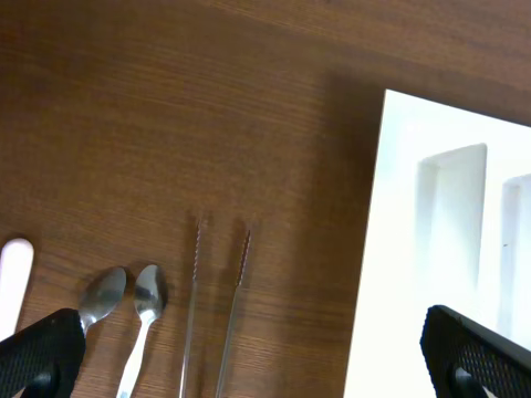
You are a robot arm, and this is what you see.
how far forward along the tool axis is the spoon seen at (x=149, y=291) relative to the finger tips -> ~14.6 cm.
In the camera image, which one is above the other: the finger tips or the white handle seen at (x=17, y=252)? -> The white handle seen at (x=17, y=252).
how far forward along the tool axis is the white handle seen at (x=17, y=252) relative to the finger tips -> ~15.4 cm.
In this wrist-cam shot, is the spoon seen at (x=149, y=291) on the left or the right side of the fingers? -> Left.
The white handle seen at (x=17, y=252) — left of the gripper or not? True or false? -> True.
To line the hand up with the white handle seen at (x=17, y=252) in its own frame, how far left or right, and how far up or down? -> Left: 18.1 cm / down: 8.3 cm.
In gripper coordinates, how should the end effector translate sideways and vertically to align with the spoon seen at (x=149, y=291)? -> Left: 8.1 cm / down: 11.3 cm.
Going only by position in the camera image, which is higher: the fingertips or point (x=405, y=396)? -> The fingertips.
